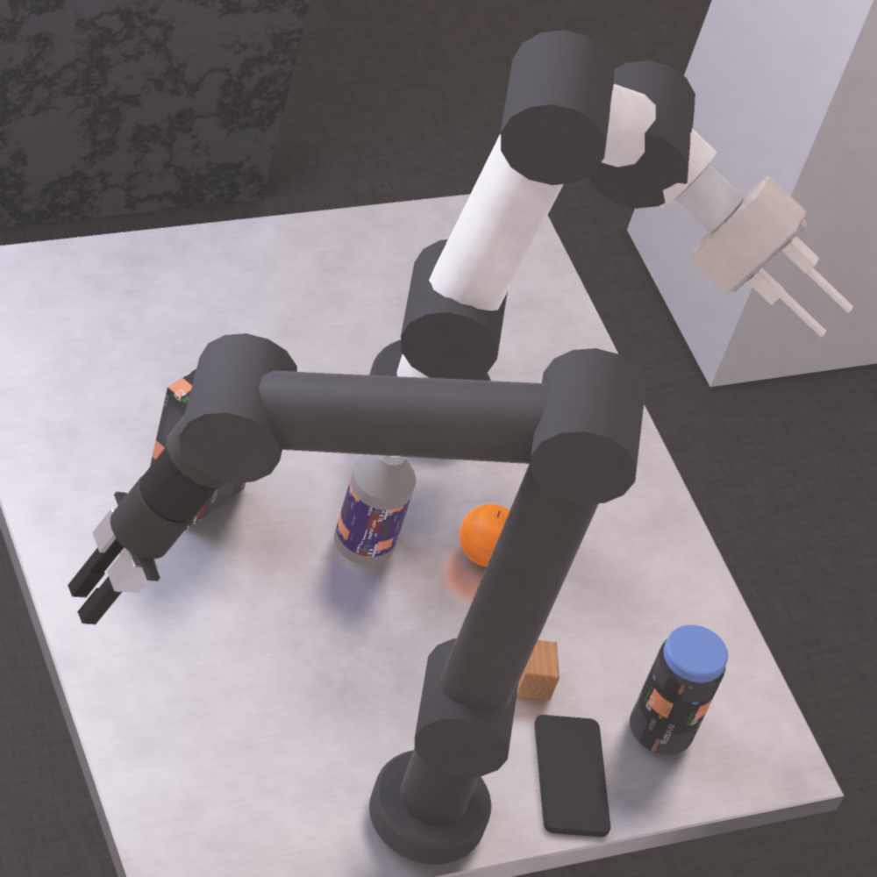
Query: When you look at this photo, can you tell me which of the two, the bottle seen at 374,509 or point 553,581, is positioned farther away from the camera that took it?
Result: The bottle seen at 374,509.
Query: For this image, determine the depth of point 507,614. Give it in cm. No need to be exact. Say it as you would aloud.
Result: Two hundred seventy-one centimetres.
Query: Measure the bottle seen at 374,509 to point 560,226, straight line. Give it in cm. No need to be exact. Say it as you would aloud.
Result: One hundred eighty-one centimetres.
